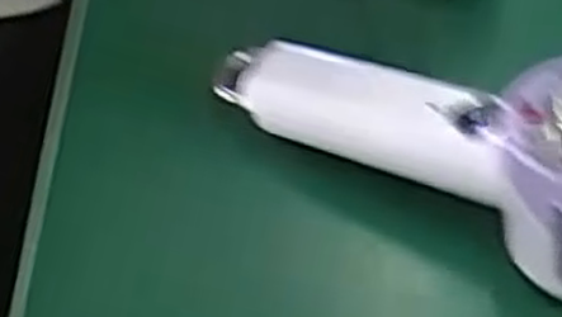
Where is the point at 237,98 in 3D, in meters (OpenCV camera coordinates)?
(-0.018, -0.026, 0.427)

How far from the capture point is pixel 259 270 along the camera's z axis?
22.15 inches

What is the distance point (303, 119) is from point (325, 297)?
7.22 inches

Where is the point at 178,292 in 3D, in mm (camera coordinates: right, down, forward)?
(-60, 78, 581)

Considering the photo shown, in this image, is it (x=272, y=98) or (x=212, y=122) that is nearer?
(x=272, y=98)

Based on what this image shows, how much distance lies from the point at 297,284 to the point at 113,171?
121 mm

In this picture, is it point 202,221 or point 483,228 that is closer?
point 483,228

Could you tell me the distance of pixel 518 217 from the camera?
1.187 feet

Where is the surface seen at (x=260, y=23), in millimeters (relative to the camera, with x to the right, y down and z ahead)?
(-10, -68, 506)

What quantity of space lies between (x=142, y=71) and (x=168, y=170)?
5.6 cm

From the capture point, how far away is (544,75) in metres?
0.368

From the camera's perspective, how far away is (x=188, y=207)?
1.816 feet

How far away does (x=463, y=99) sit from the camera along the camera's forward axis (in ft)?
1.252

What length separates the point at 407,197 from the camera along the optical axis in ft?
1.314

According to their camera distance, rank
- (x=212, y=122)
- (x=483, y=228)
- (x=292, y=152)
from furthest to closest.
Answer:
(x=212, y=122), (x=292, y=152), (x=483, y=228)

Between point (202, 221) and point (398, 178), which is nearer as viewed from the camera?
point (398, 178)

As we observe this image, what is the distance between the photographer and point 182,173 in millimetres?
546

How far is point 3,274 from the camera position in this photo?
0.676 meters

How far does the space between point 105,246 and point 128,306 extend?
0.041m

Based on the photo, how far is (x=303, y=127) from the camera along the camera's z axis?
409 millimetres

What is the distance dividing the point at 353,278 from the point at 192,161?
4.27 inches

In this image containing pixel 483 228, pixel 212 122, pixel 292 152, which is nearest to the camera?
pixel 483 228

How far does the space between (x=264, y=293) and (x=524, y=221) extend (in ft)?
0.781
